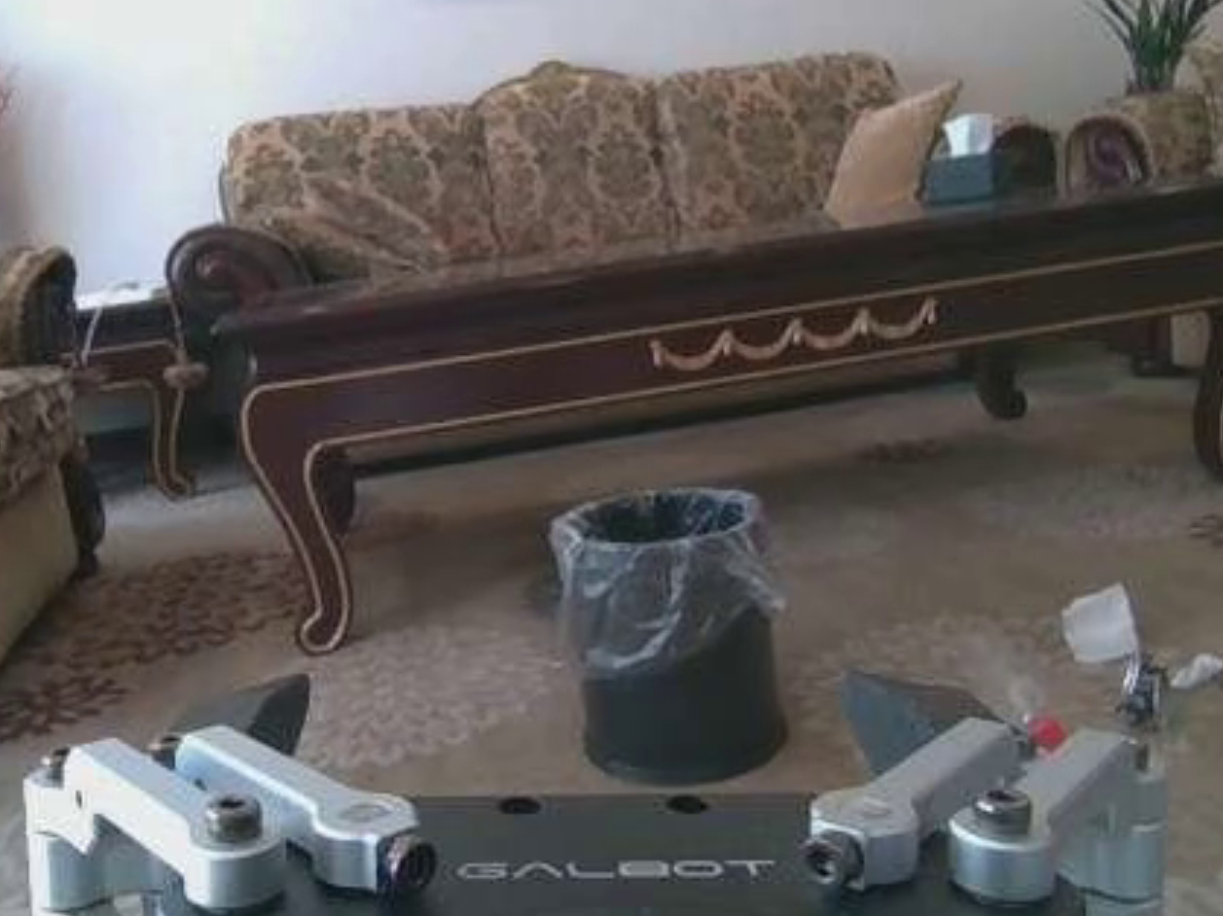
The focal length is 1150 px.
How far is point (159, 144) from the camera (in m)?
3.512
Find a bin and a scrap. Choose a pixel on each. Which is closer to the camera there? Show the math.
Bin: at (675, 628), depth ≈ 115.1 cm
Scrap: at (1098, 625), depth ≈ 135.6 cm
Depths: 115.1 < 135.6
Answer: bin
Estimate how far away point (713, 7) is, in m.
3.691
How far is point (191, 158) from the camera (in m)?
3.532
